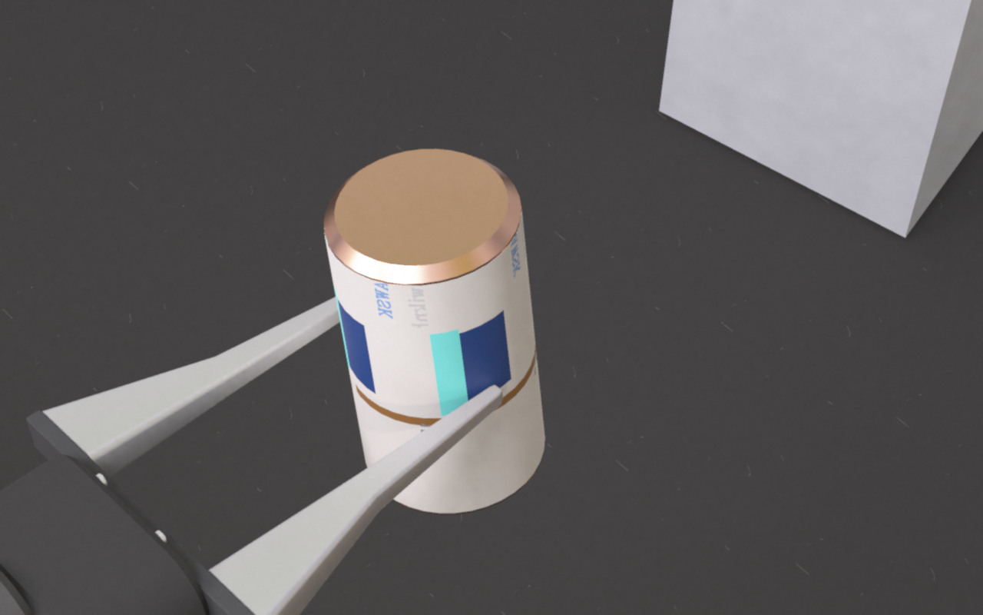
Can I get the width of the can? (in m) A rough figure will do. Just the number.
0.06
Give me the longest visible dimension of the can. (in m) A rough figure will do. Just the number.
0.13
